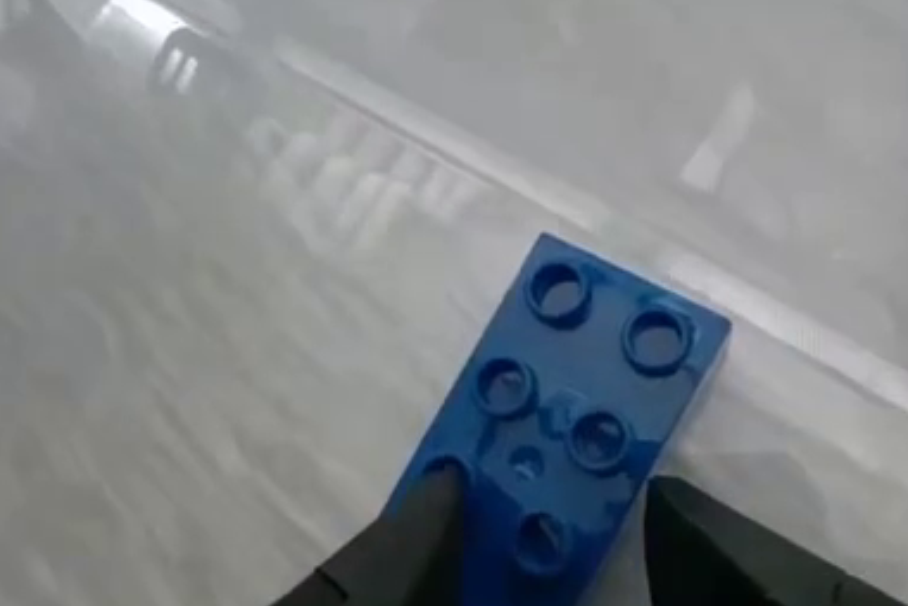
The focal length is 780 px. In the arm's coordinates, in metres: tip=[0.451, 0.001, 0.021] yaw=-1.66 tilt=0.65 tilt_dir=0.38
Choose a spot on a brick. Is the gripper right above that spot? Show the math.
Brick: pixel (566, 445)
Spot straight below the gripper: (559, 511)
Error right in the image ≈ 0.002 m
Error up in the image ≈ 0.009 m
Image right, in the arm's axes = (cos(yaw), sin(yaw)) = (cos(-1.66), sin(-1.66)) = (-0.089, -0.996)
Image up, in the arm's axes = (-sin(yaw), cos(yaw)) = (0.996, -0.089)
Move = error right × image right + error up × image up = 0.002 × (-0.089, -0.996) + 0.009 × (0.996, -0.089) = (0.009, -0.003) m
Target = tip + move = (0.451, 0.001) + (0.009, -0.003) = (0.460, -0.002) m
Distance to move = √(0.009² + (-0.003)²) = 0.009 m
Lined up (within 0.02 m)? 0.009 < 0.02, so yes
